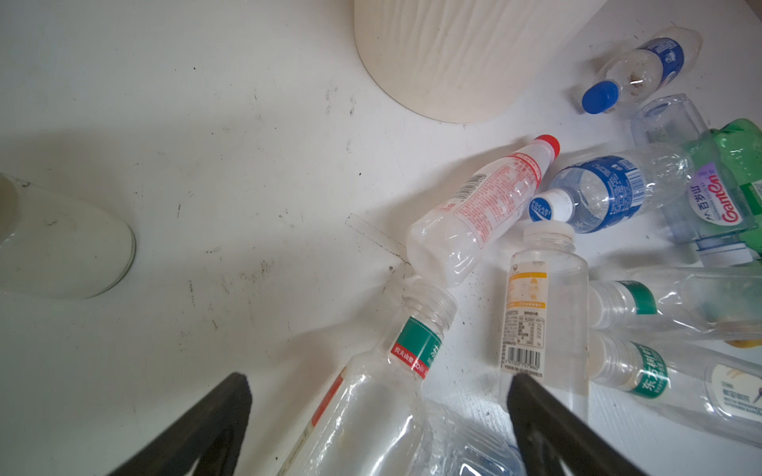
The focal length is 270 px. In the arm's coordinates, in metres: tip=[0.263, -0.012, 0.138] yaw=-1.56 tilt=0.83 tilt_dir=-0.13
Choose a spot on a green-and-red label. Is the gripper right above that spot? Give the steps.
Green-and-red label: at (416, 346)
Where the gripper would land: (358, 370)
Error right in the picture ≈ 0.039 m
Error up in the picture ≈ 0.014 m
Picture right, in the arm's axes = (cos(yaw), sin(yaw)) = (cos(-1.56), sin(-1.56)) = (0.011, -1.000)
Picture up, in the arm's axes = (-sin(yaw), cos(yaw)) = (1.000, 0.011)
Move = error right · picture right + error up · picture up = 0.039 · (0.011, -1.000) + 0.014 · (1.000, 0.011) = (0.014, -0.039) m
Target = tip + move = (0.263, -0.012) + (0.014, -0.039) = (0.277, -0.051) m
Length of the move = √(0.014² + (-0.039)²) = 0.041 m
Lined up (within 0.02 m)? 0.041 ≥ 0.02, so no
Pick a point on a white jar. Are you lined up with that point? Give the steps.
White jar: at (453, 56)
Where the gripper would land: (358, 370)
Error right in the picture ≈ 0.072 m
Error up in the picture ≈ 0.224 m
Picture right, in the arm's axes = (cos(yaw), sin(yaw)) = (cos(-1.56), sin(-1.56)) = (0.011, -1.000)
Picture up, in the arm's axes = (-sin(yaw), cos(yaw)) = (1.000, 0.011)
Move = error right · picture right + error up · picture up = 0.072 · (0.011, -1.000) + 0.224 · (1.000, 0.011) = (0.225, -0.070) m
Target = tip + move = (0.263, -0.012) + (0.225, -0.070) = (0.488, -0.082) m
Length of the move = √(0.225² + (-0.070)²) = 0.236 m
Lined up (within 0.02 m)? 0.236 ≥ 0.02, so no
